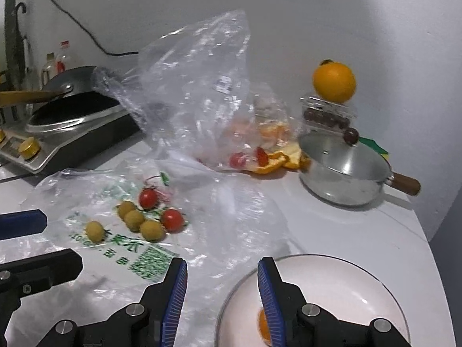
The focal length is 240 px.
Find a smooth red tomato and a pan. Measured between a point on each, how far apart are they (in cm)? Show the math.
Smooth red tomato: pixel (171, 218), depth ≈ 29.1 cm
Pan: pixel (356, 186), depth ≈ 31.5 cm
Offset across the image ≈ 25.9 cm
Depth offset = 31.5 - 29.1 = 2.4 cm
Distance = √(offset across the image² + depth offset²) = √(25.9² + 2.4²) = 26.0 cm
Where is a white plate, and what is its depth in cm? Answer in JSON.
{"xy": [336, 284], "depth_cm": 22.1}
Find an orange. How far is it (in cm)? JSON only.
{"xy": [334, 80], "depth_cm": 41.2}
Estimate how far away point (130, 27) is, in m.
0.579
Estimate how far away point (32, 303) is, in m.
0.186
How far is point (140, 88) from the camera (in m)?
0.481
